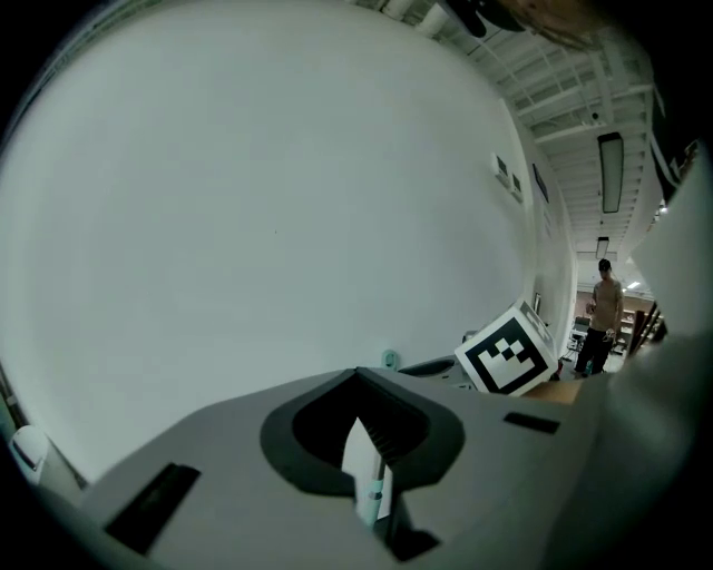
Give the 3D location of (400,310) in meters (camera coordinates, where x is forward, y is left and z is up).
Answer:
(0.254, -0.068, -0.040)

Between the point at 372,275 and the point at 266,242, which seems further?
the point at 372,275

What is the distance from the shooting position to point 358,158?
0.212m

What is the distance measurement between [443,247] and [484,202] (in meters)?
0.211

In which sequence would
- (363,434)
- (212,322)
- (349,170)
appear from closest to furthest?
(212,322)
(349,170)
(363,434)

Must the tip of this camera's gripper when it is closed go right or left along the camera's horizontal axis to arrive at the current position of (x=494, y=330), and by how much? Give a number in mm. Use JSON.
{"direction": "right", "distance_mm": 105}

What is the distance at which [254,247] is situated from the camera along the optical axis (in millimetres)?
176

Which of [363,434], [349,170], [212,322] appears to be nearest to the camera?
[212,322]

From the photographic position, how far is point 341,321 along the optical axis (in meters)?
0.221

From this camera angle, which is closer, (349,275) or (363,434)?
(349,275)

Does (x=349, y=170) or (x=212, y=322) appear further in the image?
(x=349, y=170)

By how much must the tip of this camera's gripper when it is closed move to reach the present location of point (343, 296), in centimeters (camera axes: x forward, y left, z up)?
(10.9, 2.5, 3.7)

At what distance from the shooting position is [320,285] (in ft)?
0.680

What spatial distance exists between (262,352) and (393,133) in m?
0.394

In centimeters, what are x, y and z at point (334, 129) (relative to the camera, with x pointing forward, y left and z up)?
(19.5, 3.2, 22.8)

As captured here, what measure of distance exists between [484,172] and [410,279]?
1.287 ft

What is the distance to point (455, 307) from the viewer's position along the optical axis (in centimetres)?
30.4

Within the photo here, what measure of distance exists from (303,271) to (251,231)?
0.079m

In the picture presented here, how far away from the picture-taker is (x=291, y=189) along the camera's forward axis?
0.185 meters

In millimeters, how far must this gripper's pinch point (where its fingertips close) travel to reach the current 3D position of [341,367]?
136

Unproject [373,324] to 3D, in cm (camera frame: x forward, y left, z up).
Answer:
(23.9, -2.5, -5.9)

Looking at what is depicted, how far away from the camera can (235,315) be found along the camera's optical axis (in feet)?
0.565

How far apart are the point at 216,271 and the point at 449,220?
373mm

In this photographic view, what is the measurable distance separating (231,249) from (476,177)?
51.0cm

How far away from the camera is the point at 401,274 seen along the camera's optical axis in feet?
0.821

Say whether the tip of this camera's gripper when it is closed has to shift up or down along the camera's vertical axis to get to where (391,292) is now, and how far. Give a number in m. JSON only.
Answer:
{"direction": "up", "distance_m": 0.041}

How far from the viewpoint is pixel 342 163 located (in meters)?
0.204
